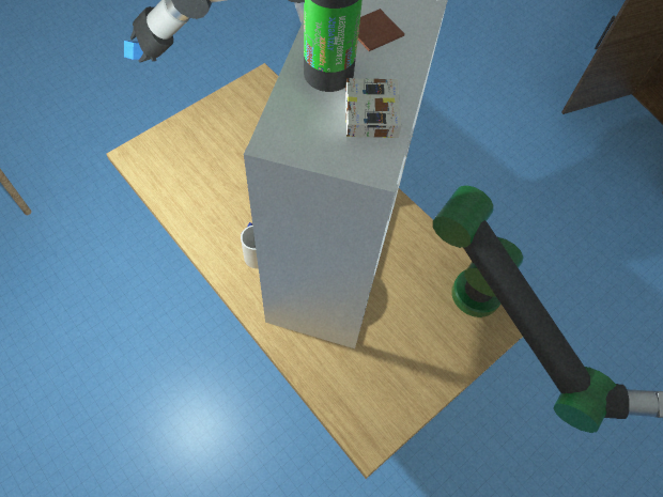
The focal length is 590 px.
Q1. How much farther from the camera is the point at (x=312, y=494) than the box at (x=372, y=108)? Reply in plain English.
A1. The point at (x=312, y=494) is farther by 3.3 feet.

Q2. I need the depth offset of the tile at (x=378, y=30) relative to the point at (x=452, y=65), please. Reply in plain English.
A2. Just about -5.9 feet.

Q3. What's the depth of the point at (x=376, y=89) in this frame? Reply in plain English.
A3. The point at (x=376, y=89) sits about 2.8 feet away.

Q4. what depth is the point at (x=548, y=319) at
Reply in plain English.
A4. 4.0 feet.

